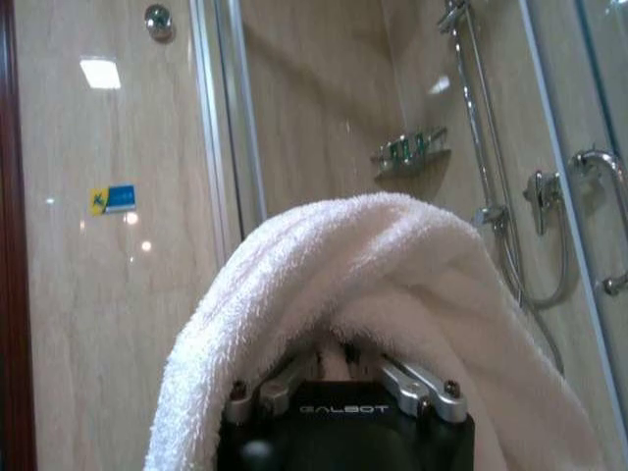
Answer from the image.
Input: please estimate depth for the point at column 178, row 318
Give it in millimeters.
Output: 975
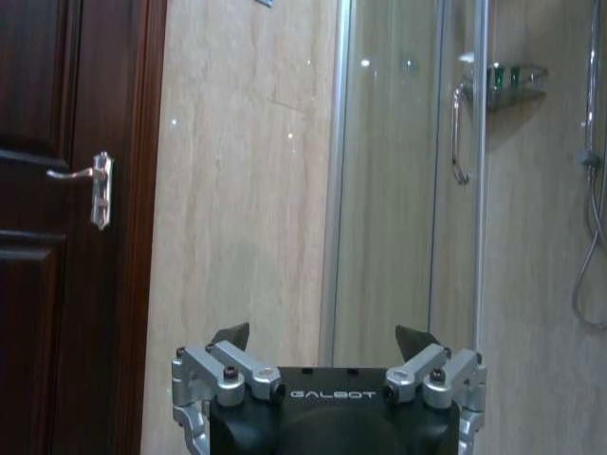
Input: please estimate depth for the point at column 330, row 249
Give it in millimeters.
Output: 935
